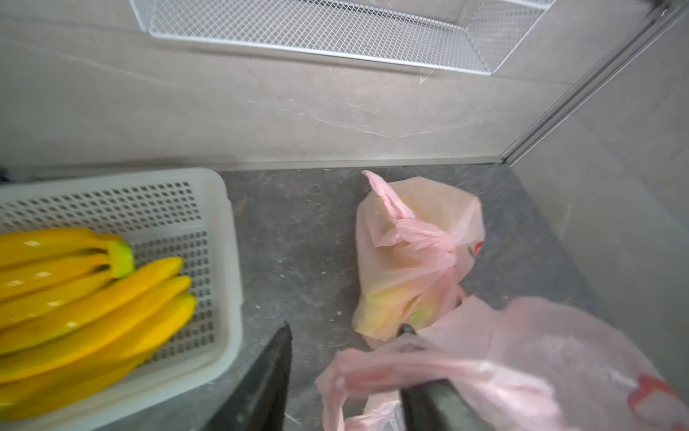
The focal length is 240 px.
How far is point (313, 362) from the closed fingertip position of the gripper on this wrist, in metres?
0.323

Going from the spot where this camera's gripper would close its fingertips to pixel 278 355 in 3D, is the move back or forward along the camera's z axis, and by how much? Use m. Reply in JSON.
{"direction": "back", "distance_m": 0.018}

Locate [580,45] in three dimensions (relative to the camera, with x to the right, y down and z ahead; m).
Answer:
(0.491, -0.309, 0.496)

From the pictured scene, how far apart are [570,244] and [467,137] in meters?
0.394

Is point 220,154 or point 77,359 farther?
point 220,154

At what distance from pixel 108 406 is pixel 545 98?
0.922 metres

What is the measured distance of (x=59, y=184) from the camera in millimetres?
311

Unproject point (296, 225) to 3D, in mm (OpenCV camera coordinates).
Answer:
(-92, 36, 469)

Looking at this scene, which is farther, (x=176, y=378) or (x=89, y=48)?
(x=89, y=48)

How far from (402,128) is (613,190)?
522 millimetres

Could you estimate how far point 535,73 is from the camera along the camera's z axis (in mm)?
528

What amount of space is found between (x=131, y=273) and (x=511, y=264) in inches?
27.70

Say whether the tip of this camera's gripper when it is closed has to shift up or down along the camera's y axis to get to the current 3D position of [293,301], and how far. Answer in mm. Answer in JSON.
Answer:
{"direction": "down", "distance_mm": 98}

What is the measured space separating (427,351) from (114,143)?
0.583m

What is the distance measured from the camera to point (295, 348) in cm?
36.8

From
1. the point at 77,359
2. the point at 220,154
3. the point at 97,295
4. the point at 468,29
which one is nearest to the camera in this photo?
the point at 77,359

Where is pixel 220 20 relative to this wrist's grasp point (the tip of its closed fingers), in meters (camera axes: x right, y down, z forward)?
(-0.129, -0.231, 0.156)

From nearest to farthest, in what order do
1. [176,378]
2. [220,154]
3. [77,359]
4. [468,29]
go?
[176,378] → [77,359] → [468,29] → [220,154]

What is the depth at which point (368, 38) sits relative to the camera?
0.307 metres

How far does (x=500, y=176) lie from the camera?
27.72 inches

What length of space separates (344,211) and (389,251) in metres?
0.181

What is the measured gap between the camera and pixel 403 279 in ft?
1.080

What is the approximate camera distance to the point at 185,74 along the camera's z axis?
36.9cm

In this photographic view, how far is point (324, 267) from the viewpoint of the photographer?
44.1 centimetres

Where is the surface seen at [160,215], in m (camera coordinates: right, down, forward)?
(-0.295, 0.015, 0.388)

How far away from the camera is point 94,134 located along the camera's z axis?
0.410 meters
